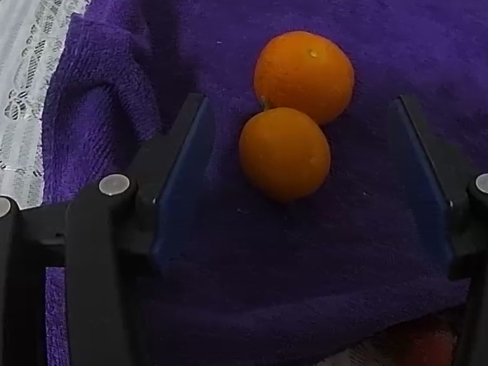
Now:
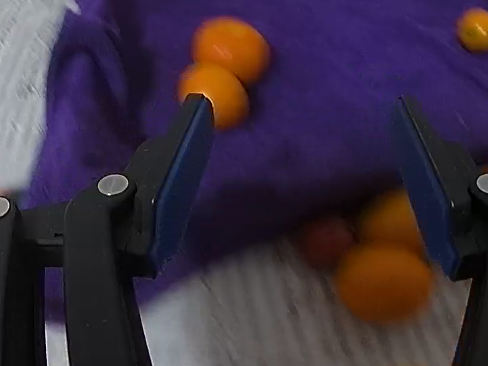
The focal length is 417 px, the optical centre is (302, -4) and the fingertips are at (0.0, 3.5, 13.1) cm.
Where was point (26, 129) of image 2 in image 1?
[17, 169]
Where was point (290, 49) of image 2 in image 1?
[363, 58]
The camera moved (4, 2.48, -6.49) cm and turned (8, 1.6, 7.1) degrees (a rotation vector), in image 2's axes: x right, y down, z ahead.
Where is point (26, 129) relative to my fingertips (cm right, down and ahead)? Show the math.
Same point in image 1: (17, 169)
Lens distortion: too large to triangulate
Depth ≈ 16.9 cm
Right of the camera ≈ -13.9 cm
Down from the camera ≈ 6.7 cm
Offset = (right, down, depth) - fingertips = (-13.9, 6.7, 16.9) - (0.0, 3.5, 13.1) = (-13.9, 3.2, 3.8) cm
Between the fingers? no
